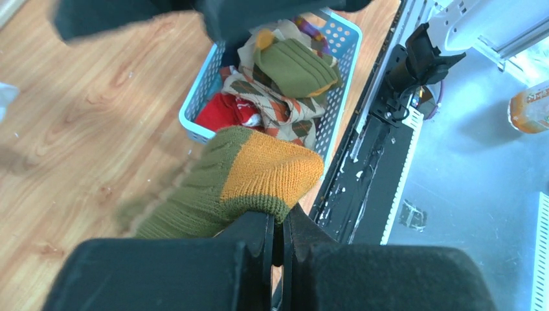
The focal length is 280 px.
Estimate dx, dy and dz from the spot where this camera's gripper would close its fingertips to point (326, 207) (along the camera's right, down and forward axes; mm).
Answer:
(80, 64, 320)

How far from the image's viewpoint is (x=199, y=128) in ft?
1.155

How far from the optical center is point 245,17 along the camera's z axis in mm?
99

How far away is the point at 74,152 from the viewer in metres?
0.378

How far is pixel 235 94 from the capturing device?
381 millimetres

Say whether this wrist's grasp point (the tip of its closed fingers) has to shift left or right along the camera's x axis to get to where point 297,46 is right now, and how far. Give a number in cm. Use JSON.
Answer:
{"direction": "right", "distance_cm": 2.6}

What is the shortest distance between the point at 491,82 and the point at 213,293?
87.5cm

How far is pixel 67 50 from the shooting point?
1.350 feet

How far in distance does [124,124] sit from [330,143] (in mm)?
303

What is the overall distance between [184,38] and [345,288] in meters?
0.522

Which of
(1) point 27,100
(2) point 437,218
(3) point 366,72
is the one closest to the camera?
(1) point 27,100

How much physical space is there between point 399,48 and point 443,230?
1.290 ft

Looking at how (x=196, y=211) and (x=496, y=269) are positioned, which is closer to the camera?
(x=196, y=211)

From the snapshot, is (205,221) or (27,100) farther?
(27,100)

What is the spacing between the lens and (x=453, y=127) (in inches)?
23.91

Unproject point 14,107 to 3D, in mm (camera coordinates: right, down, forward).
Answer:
(-356, -69, 372)

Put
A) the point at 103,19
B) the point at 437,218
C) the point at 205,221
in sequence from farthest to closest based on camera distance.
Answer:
the point at 437,218
the point at 103,19
the point at 205,221

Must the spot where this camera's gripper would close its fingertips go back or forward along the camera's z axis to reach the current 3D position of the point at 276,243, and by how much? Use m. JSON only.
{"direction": "back", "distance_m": 0.057}

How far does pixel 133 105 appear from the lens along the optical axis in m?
0.419

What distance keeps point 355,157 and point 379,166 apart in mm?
48

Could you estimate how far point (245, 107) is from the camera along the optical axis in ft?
1.304

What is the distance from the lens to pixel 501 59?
0.728 meters

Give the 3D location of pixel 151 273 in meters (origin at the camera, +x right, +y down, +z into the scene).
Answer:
(-0.015, 0.013, 0.032)

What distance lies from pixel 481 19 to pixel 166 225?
1.519 feet

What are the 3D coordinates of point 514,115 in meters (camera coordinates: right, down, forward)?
(0.558, -0.102, 0.655)

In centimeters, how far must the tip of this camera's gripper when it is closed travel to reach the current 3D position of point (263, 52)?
28.3
